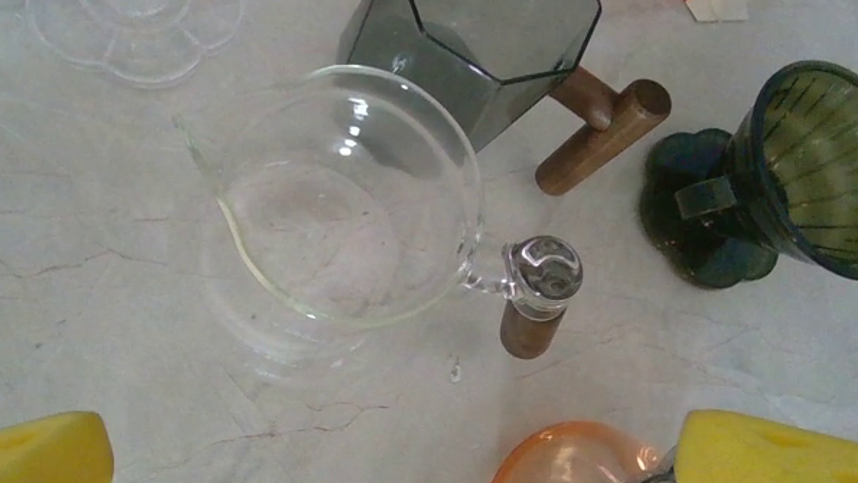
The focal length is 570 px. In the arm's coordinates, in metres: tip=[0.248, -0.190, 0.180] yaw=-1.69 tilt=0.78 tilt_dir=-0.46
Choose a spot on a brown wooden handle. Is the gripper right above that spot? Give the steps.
Brown wooden handle: pixel (642, 107)
Where the gripper would land: (270, 408)
Offset right in the picture ≈ 0.123 m
Offset up in the picture ≈ 0.111 m
Picture right, in the arm's axes = (cos(yaw), sin(yaw)) = (cos(-1.69), sin(-1.69)) = (-0.119, -0.993)
Picture up, in the arm's axes = (-sin(yaw), cos(yaw)) = (0.993, -0.119)
Move = offset right × picture right + offset up × picture up = 0.123 × (-0.119, -0.993) + 0.111 × (0.993, -0.119) = (0.096, -0.135) m
Target = tip + move = (0.248, -0.190) + (0.096, -0.135) = (0.344, -0.325) m
Distance to move = √(0.096² + (-0.135)²) = 0.166 m
Lined up (within 0.02 m)? 0.166 ≥ 0.02, so no
